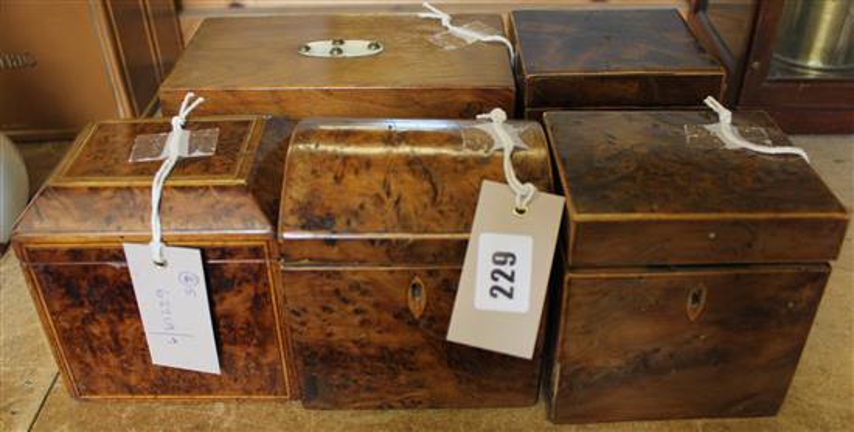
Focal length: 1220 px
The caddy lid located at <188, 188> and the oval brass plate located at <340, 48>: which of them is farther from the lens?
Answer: the oval brass plate
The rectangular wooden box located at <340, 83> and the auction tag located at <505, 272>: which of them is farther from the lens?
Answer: the rectangular wooden box
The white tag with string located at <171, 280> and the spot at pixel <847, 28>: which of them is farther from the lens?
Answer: the spot at pixel <847, 28>
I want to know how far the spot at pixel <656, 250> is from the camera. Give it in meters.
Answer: 0.567 m
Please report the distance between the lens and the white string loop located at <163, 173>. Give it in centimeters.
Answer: 58.8 cm
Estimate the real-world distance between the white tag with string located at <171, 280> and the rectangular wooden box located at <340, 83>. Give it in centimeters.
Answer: 15.5 cm
